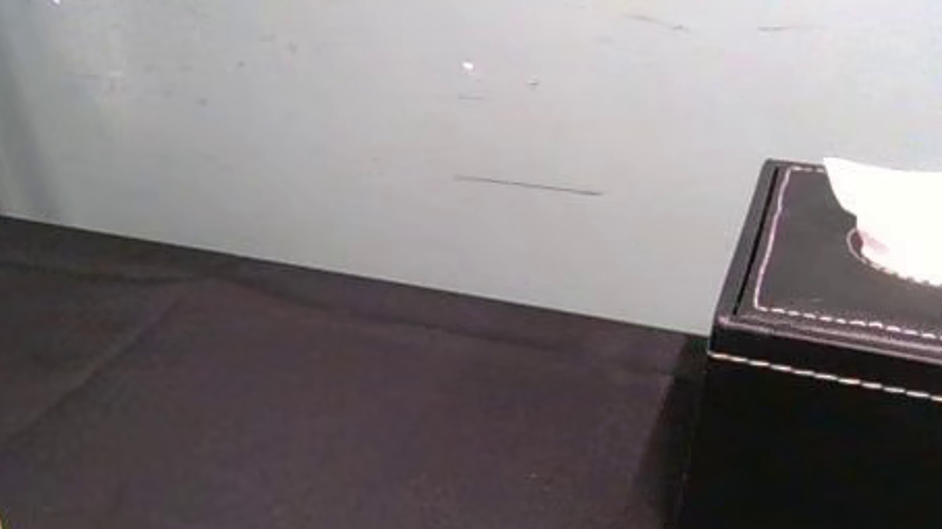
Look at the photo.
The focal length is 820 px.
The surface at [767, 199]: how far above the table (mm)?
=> 95 mm
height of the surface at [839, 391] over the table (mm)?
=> 81 mm
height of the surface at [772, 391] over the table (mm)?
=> 77 mm
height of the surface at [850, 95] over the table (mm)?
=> 48 mm
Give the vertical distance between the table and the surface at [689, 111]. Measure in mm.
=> 27 mm
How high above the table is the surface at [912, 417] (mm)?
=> 78 mm
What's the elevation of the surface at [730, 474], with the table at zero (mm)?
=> 46 mm
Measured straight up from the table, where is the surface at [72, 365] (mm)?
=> 0 mm
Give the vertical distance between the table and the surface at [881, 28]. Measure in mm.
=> 89 mm
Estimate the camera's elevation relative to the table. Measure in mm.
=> 204 mm
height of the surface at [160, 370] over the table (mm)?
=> 0 mm
